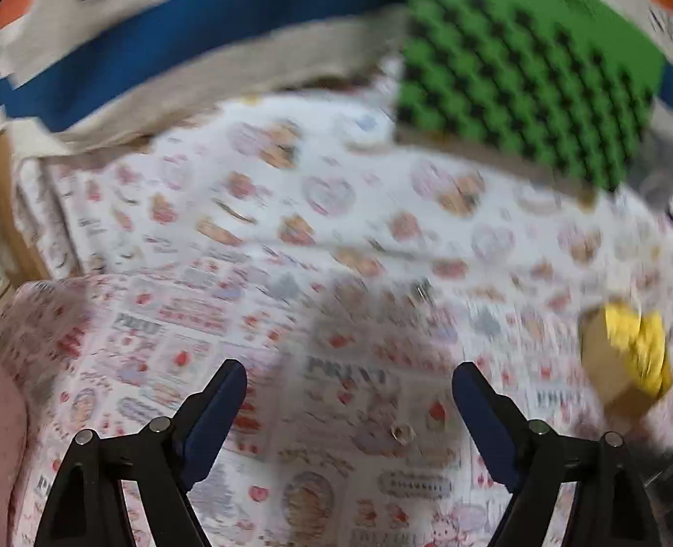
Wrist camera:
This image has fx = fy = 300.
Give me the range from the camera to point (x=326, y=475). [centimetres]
roughly 13.4 centimetres

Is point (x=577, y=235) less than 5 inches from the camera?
no

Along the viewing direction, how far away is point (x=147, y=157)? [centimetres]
roughly 20.8 centimetres

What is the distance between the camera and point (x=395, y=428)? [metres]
roughly 0.157 metres

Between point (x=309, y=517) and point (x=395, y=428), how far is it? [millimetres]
roughly 74 millimetres

